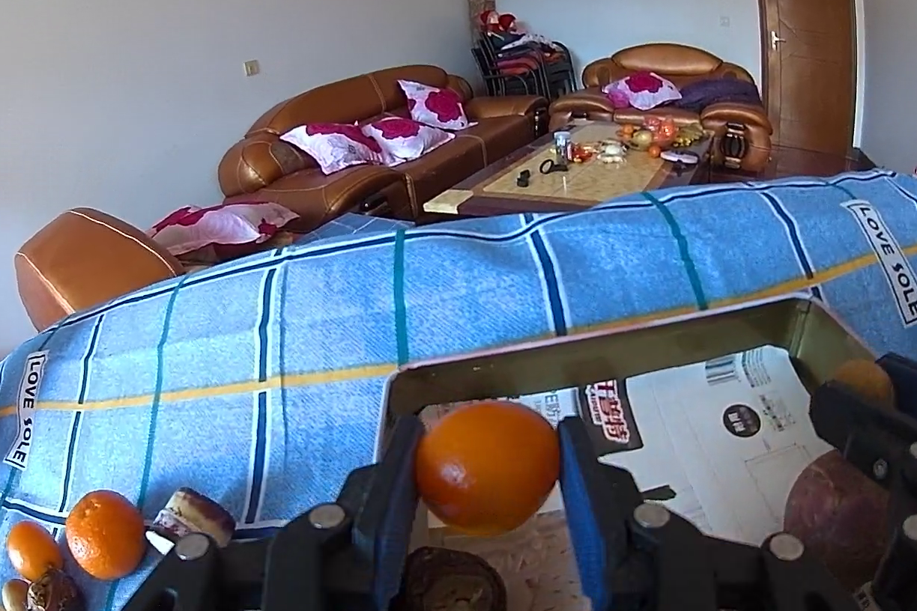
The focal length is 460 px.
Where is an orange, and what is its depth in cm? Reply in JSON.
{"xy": [488, 465], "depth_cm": 9.9}
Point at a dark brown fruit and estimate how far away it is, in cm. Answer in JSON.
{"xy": [455, 600], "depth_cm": 11.6}
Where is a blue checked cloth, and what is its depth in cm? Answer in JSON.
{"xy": [234, 381], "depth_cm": 22.0}
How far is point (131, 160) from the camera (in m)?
1.595
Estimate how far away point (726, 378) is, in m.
0.201
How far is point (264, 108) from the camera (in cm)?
220.4
